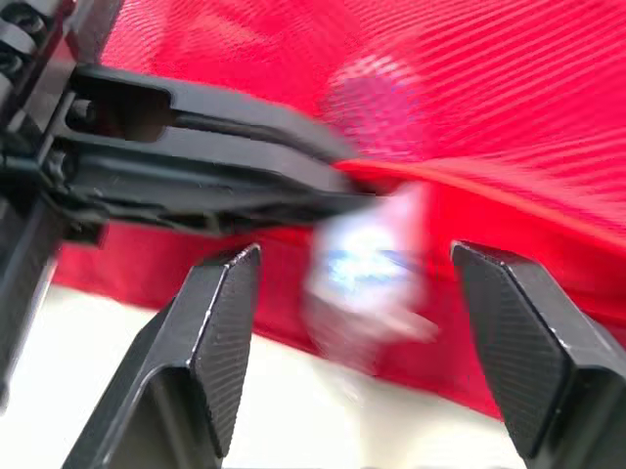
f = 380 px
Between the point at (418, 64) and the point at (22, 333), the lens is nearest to the point at (22, 333).
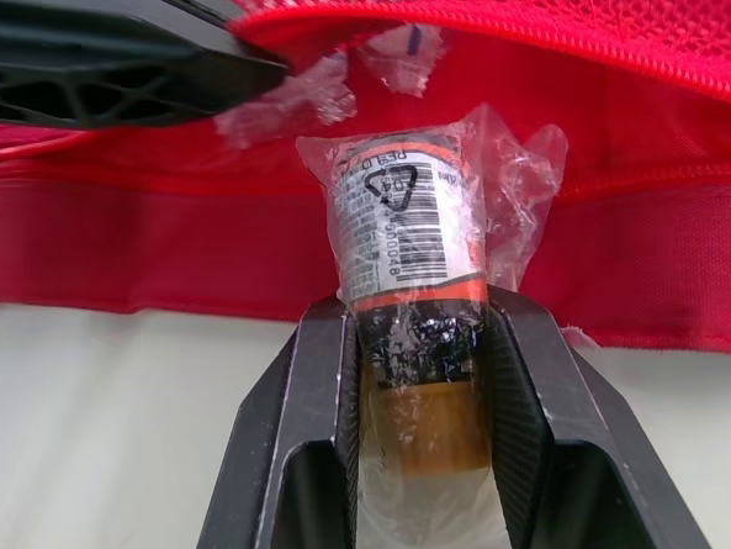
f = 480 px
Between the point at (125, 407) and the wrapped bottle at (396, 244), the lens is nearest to the wrapped bottle at (396, 244).
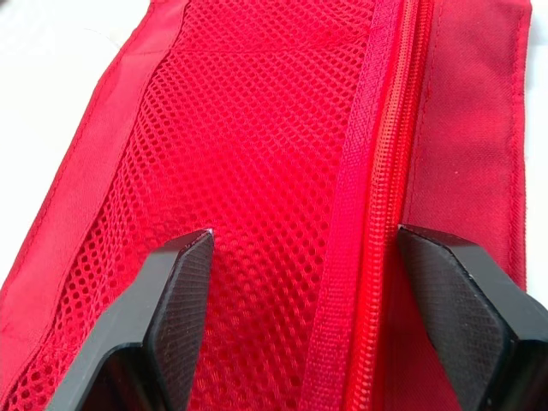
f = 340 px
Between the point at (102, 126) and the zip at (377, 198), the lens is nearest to the zip at (377, 198).
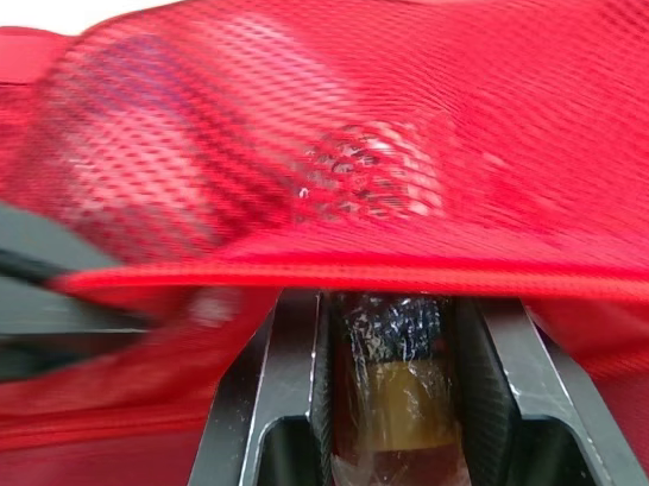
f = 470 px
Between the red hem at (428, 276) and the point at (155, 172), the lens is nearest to the red hem at (428, 276).
